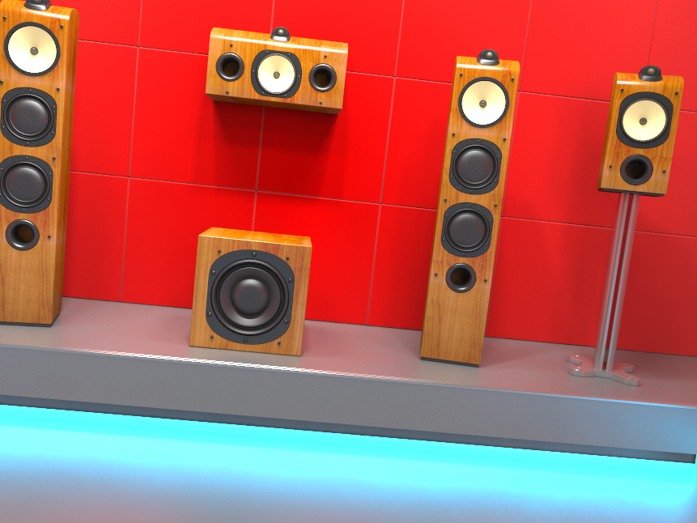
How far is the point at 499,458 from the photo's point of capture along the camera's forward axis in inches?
90.7

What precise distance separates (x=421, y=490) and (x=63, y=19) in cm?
177

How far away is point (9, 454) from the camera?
1913 millimetres

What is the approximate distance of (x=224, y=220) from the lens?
2849mm

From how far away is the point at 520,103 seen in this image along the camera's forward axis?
2879mm

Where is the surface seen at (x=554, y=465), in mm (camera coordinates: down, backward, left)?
(651, -2301, -657)

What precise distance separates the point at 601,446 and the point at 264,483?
3.95 feet

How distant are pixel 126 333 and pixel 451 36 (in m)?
1.66

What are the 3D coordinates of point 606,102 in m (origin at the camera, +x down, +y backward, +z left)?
(-0.64, -2.90, -1.03)

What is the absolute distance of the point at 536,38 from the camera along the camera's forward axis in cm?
285

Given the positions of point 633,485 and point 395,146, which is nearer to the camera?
point 633,485

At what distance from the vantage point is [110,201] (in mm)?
2809

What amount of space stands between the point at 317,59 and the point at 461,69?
540 millimetres

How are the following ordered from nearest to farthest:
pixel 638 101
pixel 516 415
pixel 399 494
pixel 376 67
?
pixel 399 494, pixel 516 415, pixel 638 101, pixel 376 67

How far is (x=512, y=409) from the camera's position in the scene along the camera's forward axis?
86.5 inches

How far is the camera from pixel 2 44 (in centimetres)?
218

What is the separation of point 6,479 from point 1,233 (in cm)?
83

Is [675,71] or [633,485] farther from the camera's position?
[675,71]

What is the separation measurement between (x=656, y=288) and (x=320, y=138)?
5.00 feet

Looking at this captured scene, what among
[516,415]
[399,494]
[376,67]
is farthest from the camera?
[376,67]

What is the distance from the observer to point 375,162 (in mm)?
2866

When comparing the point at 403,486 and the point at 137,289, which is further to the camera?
the point at 137,289

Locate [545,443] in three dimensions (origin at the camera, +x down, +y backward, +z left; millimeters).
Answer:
(613, -2430, -663)
